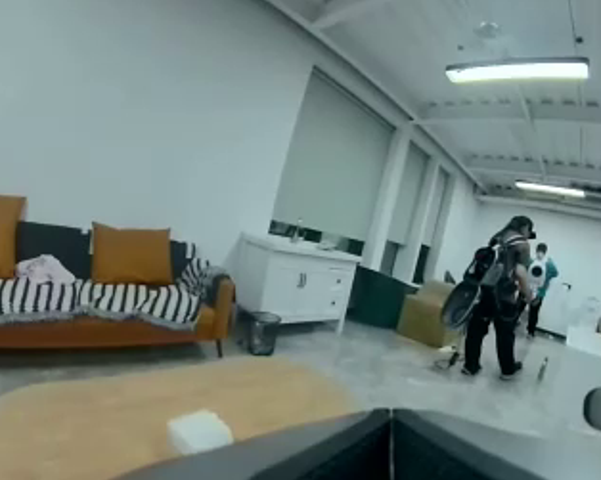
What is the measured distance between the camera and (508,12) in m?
1.524

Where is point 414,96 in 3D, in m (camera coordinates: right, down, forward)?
(1.343, -1.882, 3.331)

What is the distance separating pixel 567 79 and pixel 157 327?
12.359 ft

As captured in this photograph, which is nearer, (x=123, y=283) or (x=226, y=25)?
(x=123, y=283)

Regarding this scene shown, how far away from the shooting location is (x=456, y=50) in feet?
7.269

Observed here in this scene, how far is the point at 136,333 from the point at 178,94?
162.0 centimetres

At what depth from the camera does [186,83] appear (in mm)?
2086

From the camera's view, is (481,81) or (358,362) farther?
(481,81)

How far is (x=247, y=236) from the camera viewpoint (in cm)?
247.9

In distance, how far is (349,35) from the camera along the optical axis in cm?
259.7

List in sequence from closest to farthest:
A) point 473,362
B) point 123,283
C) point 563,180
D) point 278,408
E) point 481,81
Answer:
point 278,408 → point 123,283 → point 473,362 → point 481,81 → point 563,180

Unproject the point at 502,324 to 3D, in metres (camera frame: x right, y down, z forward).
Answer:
(1.674, 0.712, 1.966)

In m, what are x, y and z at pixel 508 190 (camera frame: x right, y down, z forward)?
(3.976, -1.098, 4.681)

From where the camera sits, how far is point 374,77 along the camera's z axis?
291.8 centimetres

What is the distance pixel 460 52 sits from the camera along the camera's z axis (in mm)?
2216

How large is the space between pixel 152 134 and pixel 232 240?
101.2cm

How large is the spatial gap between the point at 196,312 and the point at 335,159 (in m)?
2.267

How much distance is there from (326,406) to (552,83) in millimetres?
3286

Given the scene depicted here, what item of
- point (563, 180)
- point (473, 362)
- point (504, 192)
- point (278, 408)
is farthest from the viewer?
point (504, 192)

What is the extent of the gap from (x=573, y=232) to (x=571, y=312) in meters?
1.570

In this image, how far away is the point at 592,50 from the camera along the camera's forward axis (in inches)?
52.59

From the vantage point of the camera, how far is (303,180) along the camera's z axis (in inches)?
119.89

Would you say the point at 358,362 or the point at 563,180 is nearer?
the point at 358,362
